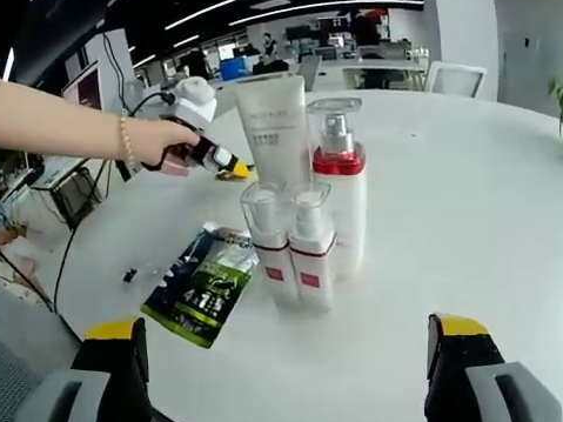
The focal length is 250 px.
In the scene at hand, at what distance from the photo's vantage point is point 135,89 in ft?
9.68

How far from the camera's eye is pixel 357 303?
21.3cm

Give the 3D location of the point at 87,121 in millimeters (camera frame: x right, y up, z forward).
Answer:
(-229, 104, 211)

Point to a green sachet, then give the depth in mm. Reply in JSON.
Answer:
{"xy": [200, 283], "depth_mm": 263}

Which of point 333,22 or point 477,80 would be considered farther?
point 333,22

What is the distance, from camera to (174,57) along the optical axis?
4.44 metres

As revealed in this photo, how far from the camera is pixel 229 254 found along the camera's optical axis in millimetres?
294

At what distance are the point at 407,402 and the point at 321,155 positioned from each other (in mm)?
202

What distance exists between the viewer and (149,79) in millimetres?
4444

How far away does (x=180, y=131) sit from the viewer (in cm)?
31.5

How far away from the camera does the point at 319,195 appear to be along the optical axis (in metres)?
0.15

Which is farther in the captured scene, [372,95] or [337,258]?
[372,95]

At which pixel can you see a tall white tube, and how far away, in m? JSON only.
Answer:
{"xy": [273, 127], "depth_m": 0.185}

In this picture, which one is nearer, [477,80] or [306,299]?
[306,299]

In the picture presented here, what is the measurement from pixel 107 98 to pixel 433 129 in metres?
4.51

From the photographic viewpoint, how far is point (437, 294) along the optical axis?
7.68 inches

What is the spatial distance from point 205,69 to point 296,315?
174.41 inches

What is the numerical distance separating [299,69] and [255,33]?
3.83 metres

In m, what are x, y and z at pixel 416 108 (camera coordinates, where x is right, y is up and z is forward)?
(0.433, 0.330, 0.665)

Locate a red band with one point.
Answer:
[339, 162]
